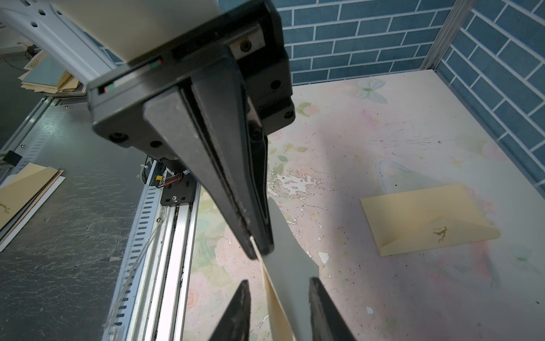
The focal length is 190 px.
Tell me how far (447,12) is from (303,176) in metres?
0.613

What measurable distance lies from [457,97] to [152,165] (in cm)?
85.2

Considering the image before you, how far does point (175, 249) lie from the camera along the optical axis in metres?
0.380

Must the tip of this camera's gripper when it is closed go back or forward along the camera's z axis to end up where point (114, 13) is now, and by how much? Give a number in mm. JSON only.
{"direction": "back", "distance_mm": 22}

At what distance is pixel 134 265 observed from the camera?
36.0cm

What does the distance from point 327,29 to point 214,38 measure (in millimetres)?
588

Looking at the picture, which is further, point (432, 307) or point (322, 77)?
point (322, 77)

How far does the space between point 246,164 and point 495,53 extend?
73.8 cm

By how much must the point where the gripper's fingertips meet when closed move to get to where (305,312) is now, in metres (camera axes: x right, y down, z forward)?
(0.017, 0.019, 0.012)

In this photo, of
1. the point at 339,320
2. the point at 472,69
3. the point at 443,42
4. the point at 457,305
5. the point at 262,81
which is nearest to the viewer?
the point at 339,320

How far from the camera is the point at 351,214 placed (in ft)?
1.289

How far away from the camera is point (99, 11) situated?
0.069 meters

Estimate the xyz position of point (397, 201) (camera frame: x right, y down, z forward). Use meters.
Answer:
(0.251, 0.045, 0.400)

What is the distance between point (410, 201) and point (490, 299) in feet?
0.592

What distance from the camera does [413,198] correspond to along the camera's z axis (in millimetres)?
402

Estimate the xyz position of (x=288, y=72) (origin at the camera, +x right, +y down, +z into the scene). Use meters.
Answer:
(0.006, -0.058, 0.112)

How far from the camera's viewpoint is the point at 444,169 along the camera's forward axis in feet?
1.417

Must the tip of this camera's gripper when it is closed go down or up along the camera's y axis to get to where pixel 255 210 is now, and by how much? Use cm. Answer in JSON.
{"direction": "up", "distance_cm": 3.7}

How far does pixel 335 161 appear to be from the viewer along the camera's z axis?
459 millimetres

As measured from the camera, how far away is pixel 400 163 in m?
0.447

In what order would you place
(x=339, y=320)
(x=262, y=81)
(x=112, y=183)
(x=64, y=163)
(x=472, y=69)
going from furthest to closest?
(x=472, y=69) > (x=64, y=163) > (x=112, y=183) > (x=262, y=81) > (x=339, y=320)

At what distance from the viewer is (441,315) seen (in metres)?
0.304

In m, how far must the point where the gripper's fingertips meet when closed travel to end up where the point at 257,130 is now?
0.086

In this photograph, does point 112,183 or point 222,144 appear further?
point 112,183

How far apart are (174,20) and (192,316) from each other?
15.05 inches

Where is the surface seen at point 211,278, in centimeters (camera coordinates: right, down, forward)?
(-12.1, 17.0, 35.0)

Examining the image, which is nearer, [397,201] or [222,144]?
[222,144]
